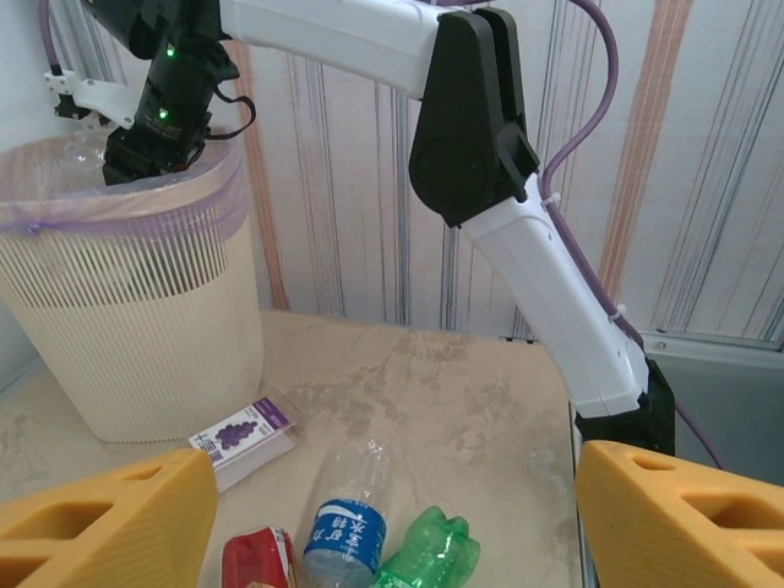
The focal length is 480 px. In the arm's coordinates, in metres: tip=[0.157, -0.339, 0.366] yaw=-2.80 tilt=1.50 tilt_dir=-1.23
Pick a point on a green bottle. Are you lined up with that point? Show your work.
Green bottle: pixel (424, 556)
Going straight down, the gripper lands: below the picture
Offset right in the picture ≈ 0.016 m
Offset up in the picture ≈ 0.153 m
Picture right, in the arm's axes = (cos(yaw), sin(yaw)) = (cos(-2.80), sin(-2.80)) = (-0.942, -0.335)
Picture up, in the arm's axes = (-sin(yaw), cos(yaw)) = (0.335, -0.942)
Move = offset right × picture right + offset up × picture up = 0.016 × (-0.942, -0.335) + 0.153 × (0.335, -0.942) = (0.036, -0.149) m
Goal = tip + move = (0.157, -0.339) + (0.036, -0.149) = (0.193, -0.488) m
Length of the move = √(0.036² + (-0.149)²) = 0.153 m
Lined up (within 0.02 m)? 0.153 ≥ 0.02, so no
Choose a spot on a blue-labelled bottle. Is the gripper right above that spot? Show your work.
Blue-labelled bottle: pixel (349, 515)
Going straight down, the gripper lands: below the picture
Offset right in the picture ≈ -0.043 m
Offset up in the picture ≈ 0.183 m
Picture right, in the arm's axes = (cos(yaw), sin(yaw)) = (cos(-2.80), sin(-2.80)) = (-0.942, -0.335)
Picture up, in the arm's axes = (-sin(yaw), cos(yaw)) = (0.335, -0.942)
Move = offset right × picture right + offset up × picture up = -0.043 × (-0.942, -0.335) + 0.183 × (0.335, -0.942) = (0.102, -0.158) m
Goal = tip + move = (0.157, -0.339) + (0.102, -0.158) = (0.259, -0.497) m
Length of the move = √(0.102² + (-0.158)²) = 0.188 m
Lined up (within 0.02 m)? 0.188 ≥ 0.02, so no
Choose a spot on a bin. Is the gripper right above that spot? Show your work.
Bin: pixel (135, 305)
Going straight down, the gripper lands: below the picture
Offset right in the picture ≈ -0.243 m
Offset up in the picture ≈ 0.308 m
Picture right, in the arm's axes = (cos(yaw), sin(yaw)) = (cos(-2.80), sin(-2.80)) = (-0.942, -0.335)
Picture up, in the arm's axes = (-sin(yaw), cos(yaw)) = (0.335, -0.942)
Move = offset right × picture right + offset up × picture up = -0.243 × (-0.942, -0.335) + 0.308 × (0.335, -0.942) = (0.332, -0.209) m
Goal = tip + move = (0.157, -0.339) + (0.332, -0.209) = (0.489, -0.548) m
Length of the move = √(0.332² + (-0.209)²) = 0.392 m
Lined up (within 0.02 m)? 0.392 ≥ 0.02, so no
